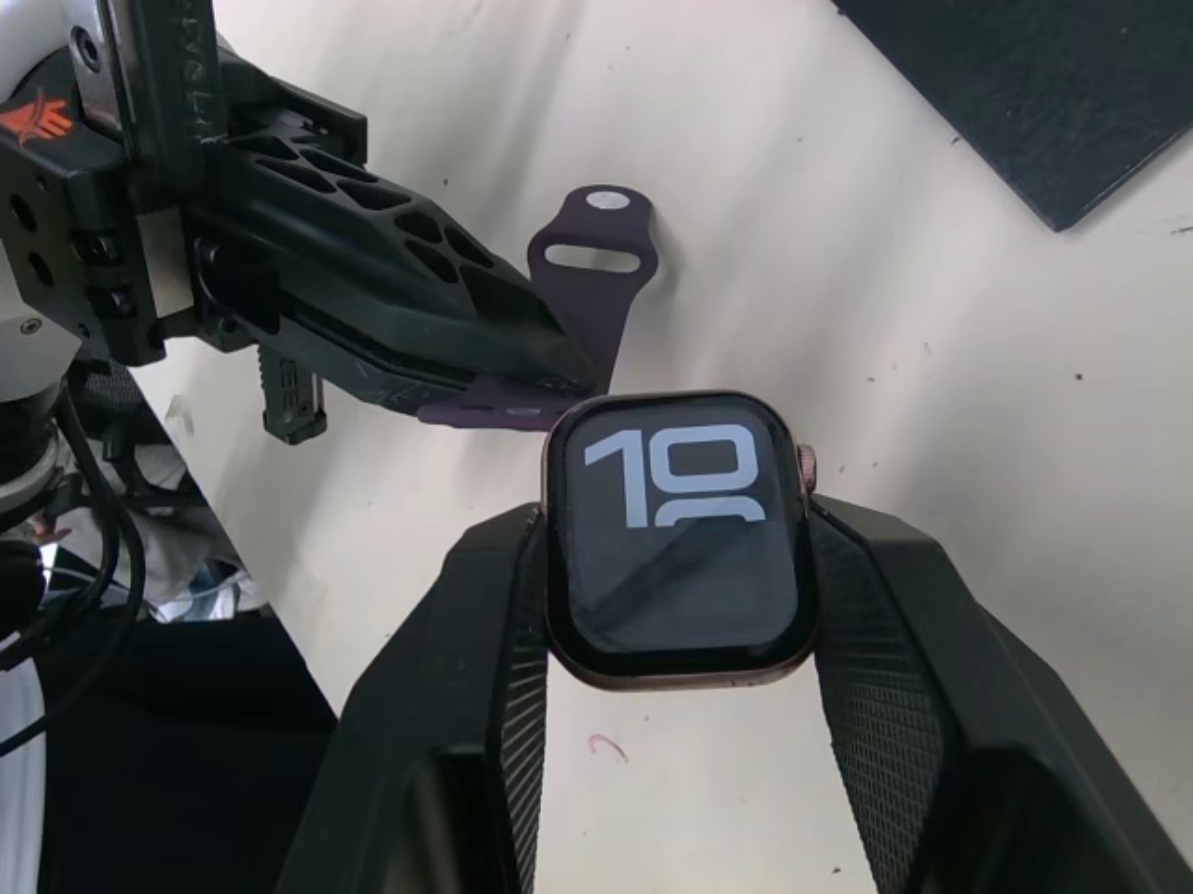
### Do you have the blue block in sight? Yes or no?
No.

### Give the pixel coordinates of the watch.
x=681, y=542

